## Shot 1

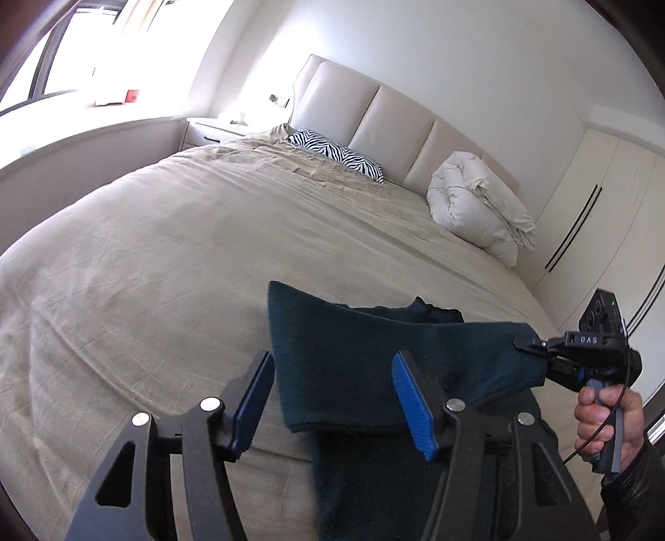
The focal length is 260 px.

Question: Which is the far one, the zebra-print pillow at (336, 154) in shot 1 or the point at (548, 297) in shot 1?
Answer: The point at (548, 297) in shot 1.

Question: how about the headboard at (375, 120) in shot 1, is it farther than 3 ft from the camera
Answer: Yes.

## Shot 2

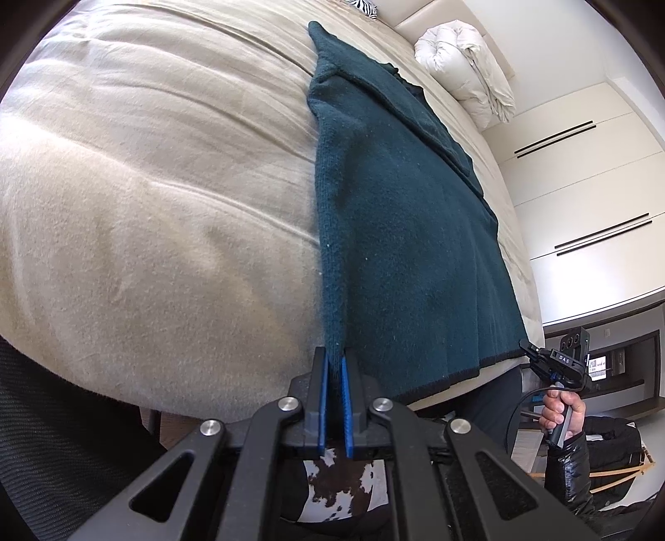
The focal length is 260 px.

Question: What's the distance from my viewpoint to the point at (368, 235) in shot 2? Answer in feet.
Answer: About 0.6 ft.

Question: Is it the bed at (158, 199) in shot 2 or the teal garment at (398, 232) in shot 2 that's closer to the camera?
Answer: The bed.

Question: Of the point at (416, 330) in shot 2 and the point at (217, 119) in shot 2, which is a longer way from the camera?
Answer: The point at (416, 330) in shot 2.

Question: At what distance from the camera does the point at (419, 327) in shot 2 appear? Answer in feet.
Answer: About 0.6 ft.

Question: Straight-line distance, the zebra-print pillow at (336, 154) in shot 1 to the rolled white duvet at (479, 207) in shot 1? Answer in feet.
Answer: About 2.9 ft.

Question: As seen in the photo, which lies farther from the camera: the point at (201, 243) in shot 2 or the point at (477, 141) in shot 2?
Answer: The point at (477, 141) in shot 2.

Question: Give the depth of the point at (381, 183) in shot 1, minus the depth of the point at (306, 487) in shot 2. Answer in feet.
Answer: 4.2 ft.

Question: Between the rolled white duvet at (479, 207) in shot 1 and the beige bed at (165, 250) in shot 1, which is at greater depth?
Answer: The rolled white duvet.

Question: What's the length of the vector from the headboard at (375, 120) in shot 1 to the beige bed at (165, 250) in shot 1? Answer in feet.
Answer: About 5.8 ft.

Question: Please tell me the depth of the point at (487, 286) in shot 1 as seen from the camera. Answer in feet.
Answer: About 2.6 ft.

